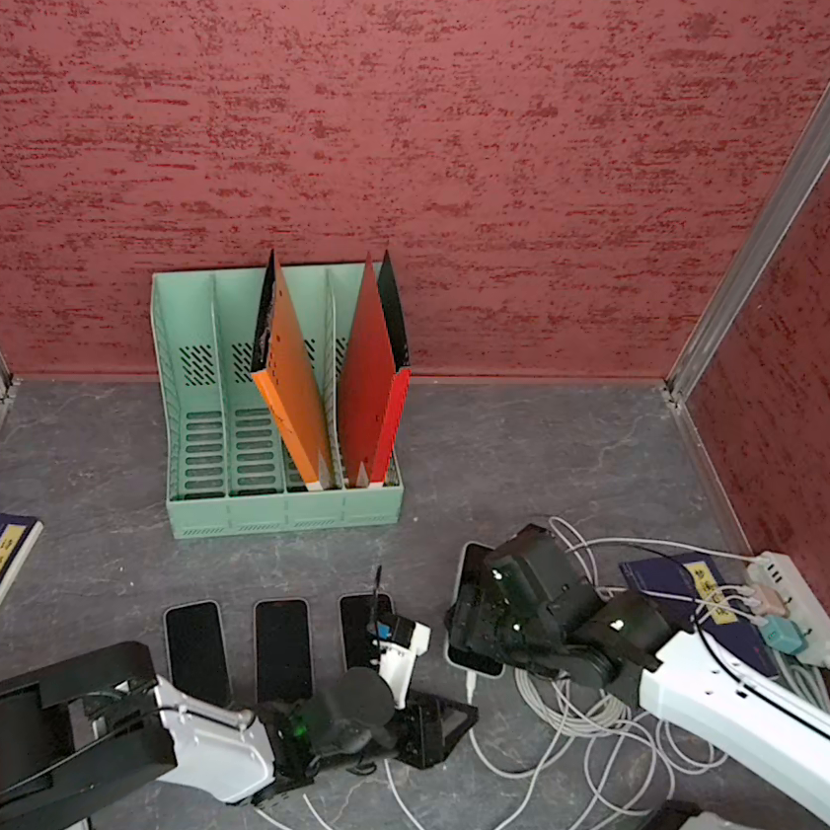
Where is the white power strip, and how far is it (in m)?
(825, 644), 0.903 m
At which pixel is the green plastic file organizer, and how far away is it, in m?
(232, 469), 1.112 m
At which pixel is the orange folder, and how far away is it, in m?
(285, 379), 0.858 m
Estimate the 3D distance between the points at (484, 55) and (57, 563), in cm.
85.9
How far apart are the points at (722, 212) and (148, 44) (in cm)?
81.5
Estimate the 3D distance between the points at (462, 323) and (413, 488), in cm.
29.6
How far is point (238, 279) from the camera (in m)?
0.99
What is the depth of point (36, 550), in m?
1.02
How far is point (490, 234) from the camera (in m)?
1.04
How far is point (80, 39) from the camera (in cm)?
84.1
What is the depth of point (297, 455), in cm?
92.6
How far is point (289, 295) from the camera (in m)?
1.03
